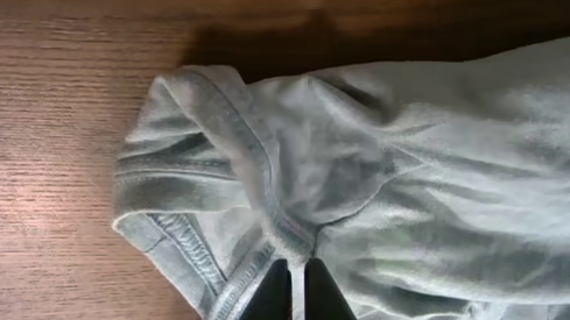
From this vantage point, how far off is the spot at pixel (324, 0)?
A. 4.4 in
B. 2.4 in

A

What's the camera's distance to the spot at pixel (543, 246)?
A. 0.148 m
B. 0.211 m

A

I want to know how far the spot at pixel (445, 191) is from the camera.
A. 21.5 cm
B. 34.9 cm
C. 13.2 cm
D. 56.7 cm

C

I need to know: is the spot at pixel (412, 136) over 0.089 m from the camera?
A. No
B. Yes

B

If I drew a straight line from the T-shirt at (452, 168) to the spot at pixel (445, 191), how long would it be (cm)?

1.0 cm

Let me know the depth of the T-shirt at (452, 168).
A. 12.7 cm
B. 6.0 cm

A

